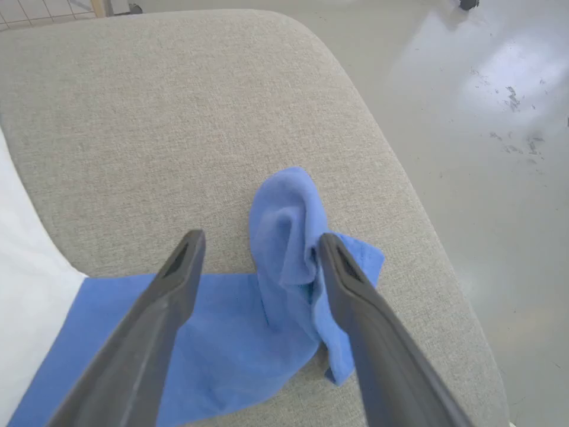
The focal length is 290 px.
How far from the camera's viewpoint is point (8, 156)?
0.185 meters

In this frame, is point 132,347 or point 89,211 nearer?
point 132,347

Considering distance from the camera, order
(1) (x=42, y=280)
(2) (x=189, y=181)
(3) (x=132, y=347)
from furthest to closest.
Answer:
(2) (x=189, y=181) > (1) (x=42, y=280) > (3) (x=132, y=347)

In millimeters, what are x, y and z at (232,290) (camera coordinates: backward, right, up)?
(-176, -32, -47)

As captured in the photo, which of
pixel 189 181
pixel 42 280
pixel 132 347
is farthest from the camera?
pixel 189 181

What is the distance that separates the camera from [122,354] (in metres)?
0.058

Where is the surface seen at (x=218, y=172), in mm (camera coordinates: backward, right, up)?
(-211, -49, 30)

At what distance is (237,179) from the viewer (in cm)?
21.0

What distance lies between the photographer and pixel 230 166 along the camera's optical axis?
8.41 inches

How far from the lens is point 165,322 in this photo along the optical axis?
0.070m

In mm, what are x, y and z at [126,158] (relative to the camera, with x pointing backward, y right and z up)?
(-204, -117, 41)

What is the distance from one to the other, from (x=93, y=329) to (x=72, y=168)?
11.5cm

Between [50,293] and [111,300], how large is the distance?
0.037 m

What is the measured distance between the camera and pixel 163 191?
20.2cm

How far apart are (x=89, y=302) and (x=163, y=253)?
5.1cm

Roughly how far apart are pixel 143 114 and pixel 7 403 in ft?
0.656

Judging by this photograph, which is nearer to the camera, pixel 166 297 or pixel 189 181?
pixel 166 297

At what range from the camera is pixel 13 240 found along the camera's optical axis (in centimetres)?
16.2

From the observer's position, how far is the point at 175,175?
0.679ft

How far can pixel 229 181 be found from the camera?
0.687ft

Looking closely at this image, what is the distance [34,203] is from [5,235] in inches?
1.08

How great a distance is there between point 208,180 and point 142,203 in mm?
49

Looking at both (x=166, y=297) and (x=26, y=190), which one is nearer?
(x=166, y=297)
